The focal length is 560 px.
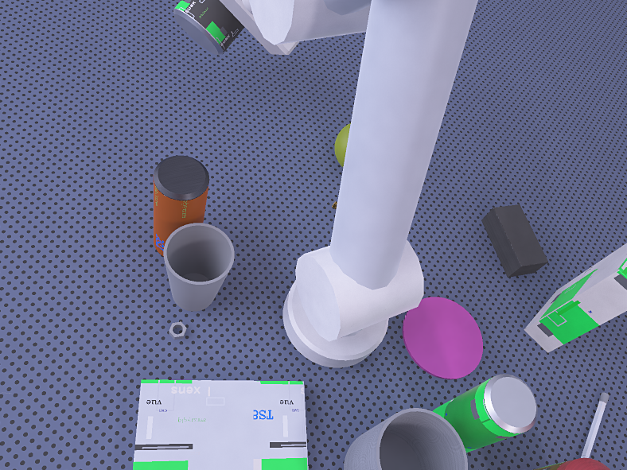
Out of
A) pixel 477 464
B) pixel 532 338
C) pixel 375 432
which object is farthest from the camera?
pixel 532 338

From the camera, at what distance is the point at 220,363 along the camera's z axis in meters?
0.591

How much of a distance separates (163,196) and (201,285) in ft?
0.303

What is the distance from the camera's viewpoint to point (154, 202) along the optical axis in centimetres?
55.7

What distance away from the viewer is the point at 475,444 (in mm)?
545

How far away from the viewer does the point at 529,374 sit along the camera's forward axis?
675mm

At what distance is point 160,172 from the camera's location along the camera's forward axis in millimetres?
533

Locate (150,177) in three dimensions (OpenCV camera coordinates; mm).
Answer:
(-200, -70, 684)

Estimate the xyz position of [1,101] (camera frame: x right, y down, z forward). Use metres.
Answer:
(-0.385, -0.165, 0.687)

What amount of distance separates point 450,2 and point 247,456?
428 millimetres

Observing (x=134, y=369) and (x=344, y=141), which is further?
(x=344, y=141)

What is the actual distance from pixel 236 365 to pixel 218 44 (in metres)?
0.369

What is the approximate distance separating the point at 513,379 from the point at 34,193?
0.548 meters

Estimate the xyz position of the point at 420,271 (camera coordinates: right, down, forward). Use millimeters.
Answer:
(104, 36, 544)

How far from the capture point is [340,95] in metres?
0.835

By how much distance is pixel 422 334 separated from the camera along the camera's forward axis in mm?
663

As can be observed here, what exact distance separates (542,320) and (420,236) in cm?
18.0

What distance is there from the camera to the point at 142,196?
0.668m

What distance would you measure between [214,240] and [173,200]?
6.8cm

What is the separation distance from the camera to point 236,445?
1.754 feet

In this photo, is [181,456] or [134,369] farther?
[134,369]

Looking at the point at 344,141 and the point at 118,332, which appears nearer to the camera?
the point at 118,332

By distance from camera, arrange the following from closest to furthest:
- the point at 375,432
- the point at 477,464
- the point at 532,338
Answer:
1. the point at 375,432
2. the point at 477,464
3. the point at 532,338
